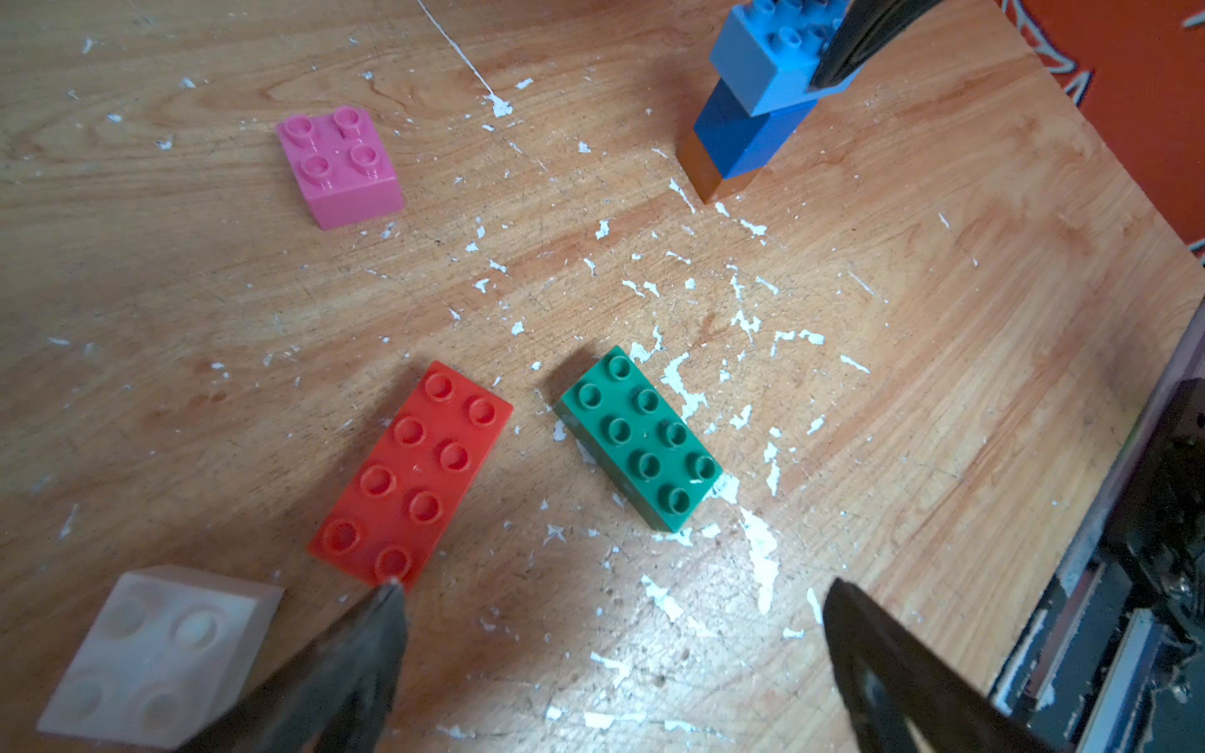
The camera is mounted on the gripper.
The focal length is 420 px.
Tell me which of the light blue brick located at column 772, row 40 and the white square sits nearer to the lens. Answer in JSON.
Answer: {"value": "white square"}
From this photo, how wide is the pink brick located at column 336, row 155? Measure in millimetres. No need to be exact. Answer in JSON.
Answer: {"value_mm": 32}
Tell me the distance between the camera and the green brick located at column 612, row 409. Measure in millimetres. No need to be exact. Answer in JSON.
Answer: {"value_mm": 161}
